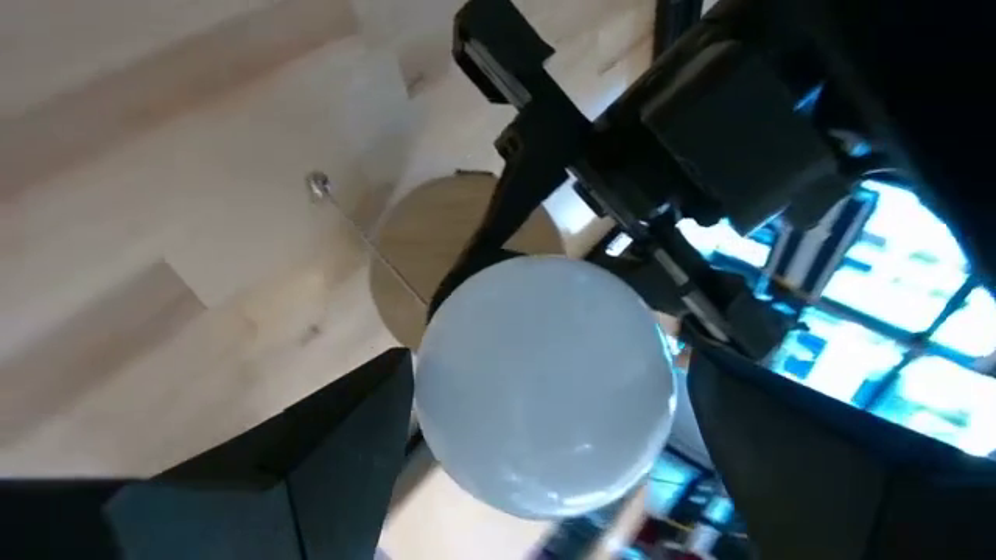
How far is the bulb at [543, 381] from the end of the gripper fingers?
0.3 inches.
